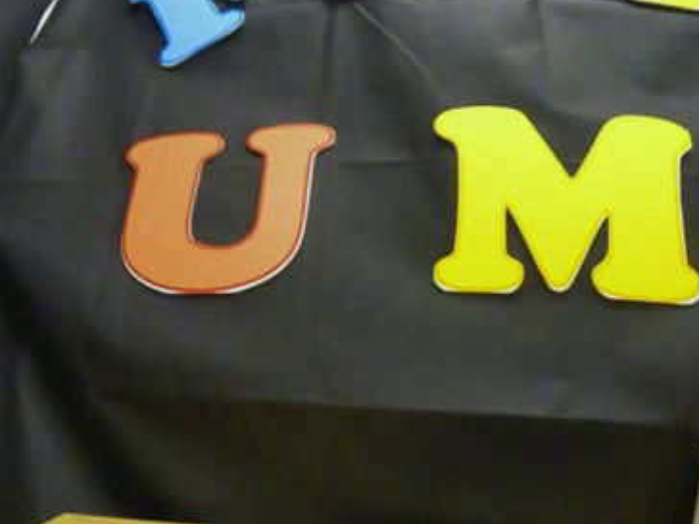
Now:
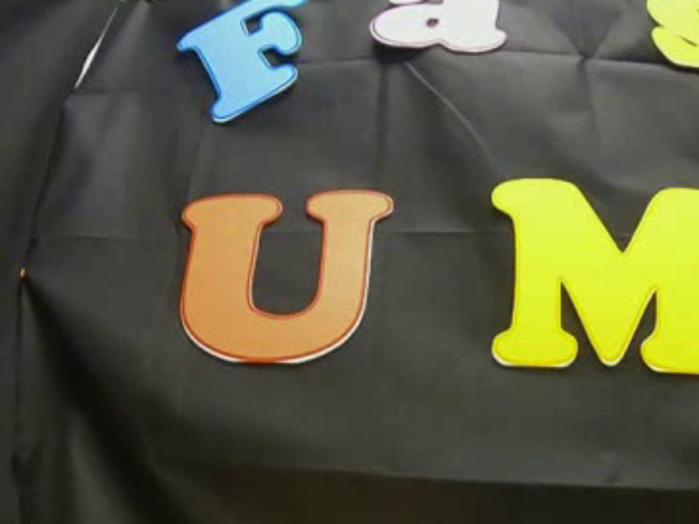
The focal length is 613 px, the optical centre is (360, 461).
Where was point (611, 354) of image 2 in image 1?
[560, 279]
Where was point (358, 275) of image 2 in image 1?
[297, 204]
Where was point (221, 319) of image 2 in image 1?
[160, 252]
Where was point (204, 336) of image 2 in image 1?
[143, 270]
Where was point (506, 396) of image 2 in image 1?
[449, 323]
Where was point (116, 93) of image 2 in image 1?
[69, 45]
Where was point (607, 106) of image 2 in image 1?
[560, 38]
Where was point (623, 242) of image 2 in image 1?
[572, 168]
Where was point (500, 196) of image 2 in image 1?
[442, 124]
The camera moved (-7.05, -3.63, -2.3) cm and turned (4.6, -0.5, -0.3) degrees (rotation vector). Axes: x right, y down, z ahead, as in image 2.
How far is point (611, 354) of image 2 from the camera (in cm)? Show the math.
In image 1: (560, 279)
Lens distortion: too large to triangulate
Depth by eye ~ 72.2 cm
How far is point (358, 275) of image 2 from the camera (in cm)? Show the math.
In image 1: (297, 204)
Lens distortion: too large to triangulate
Depth by eye ~ 78.5 cm
